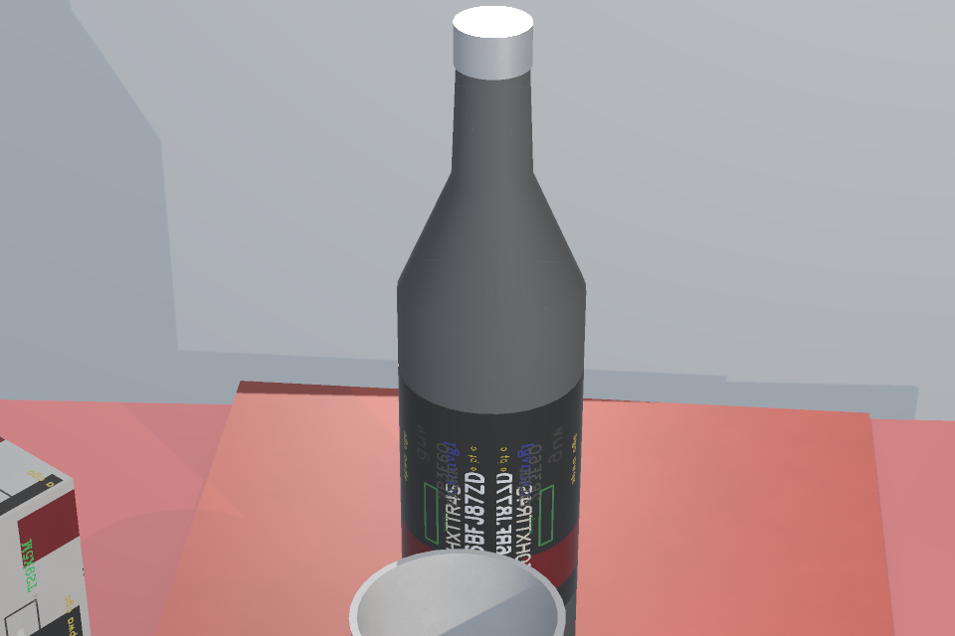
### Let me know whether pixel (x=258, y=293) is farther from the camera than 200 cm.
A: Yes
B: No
B

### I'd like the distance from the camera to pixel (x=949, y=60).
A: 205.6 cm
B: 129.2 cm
B

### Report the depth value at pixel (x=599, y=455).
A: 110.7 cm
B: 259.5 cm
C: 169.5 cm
A

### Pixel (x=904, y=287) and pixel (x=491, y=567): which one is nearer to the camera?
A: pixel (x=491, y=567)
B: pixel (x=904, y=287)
A

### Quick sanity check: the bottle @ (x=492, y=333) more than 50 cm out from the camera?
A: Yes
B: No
A

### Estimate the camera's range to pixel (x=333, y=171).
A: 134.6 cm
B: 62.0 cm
A

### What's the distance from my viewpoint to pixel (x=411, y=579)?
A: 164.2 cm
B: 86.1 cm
B

